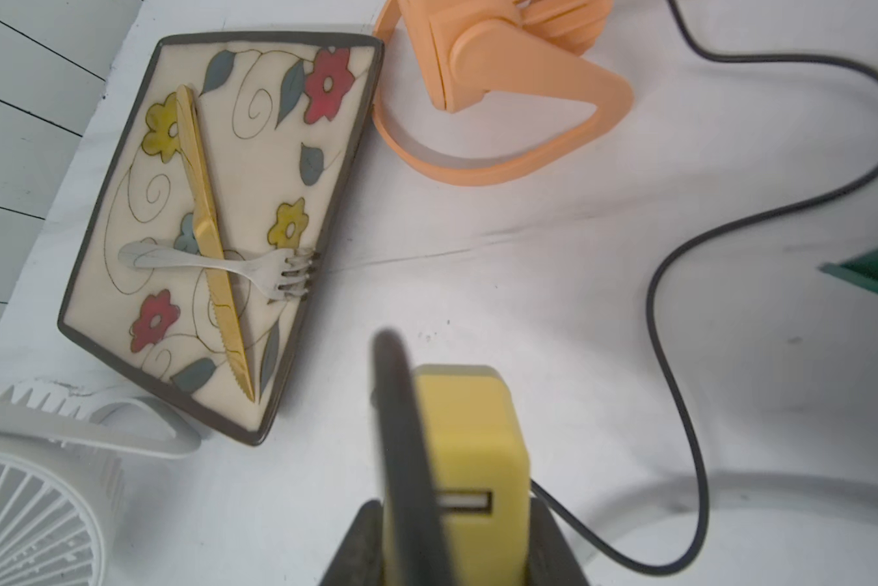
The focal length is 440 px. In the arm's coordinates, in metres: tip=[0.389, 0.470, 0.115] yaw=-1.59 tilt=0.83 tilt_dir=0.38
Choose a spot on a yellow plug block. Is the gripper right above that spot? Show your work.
Yellow plug block: at (477, 450)
Spot straight below the gripper: (549, 471)
Gap right in the image ≈ 0.014 m, after correcting for the viewing angle (in raw pixels, the point is left of the landing spot)
Gap up in the image ≈ 0.016 m
Image right, in the arm's axes = (cos(yaw), sin(yaw)) = (cos(-1.59), sin(-1.59)) = (-0.019, -1.000)
Image up, in the arm's axes = (-sin(yaw), cos(yaw)) = (1.000, -0.019)
Move = gap right × image right + gap up × image up = 0.014 × (-0.019, -1.000) + 0.016 × (1.000, -0.019) = (0.016, -0.014) m
Goal = tip + move = (0.389, 0.470) + (0.016, -0.014) = (0.405, 0.456) m
Length of the move = √(0.016² + (-0.014)²) = 0.021 m
Lined up (within 0.02 m)? 0.021 ≥ 0.02, so no
